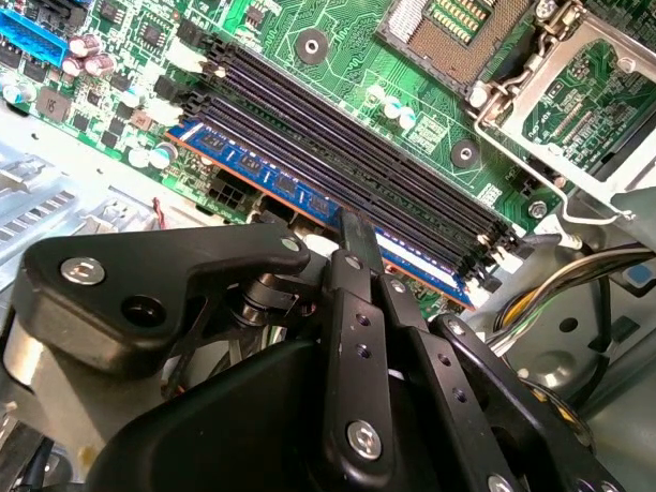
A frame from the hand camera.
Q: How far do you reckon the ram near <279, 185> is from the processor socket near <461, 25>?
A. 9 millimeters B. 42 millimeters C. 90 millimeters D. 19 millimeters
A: C.
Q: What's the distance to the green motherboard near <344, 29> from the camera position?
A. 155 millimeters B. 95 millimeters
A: A.
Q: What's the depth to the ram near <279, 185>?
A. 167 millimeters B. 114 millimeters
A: A.
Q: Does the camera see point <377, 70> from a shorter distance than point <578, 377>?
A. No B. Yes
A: B.
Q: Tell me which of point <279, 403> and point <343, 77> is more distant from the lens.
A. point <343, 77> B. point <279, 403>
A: A.
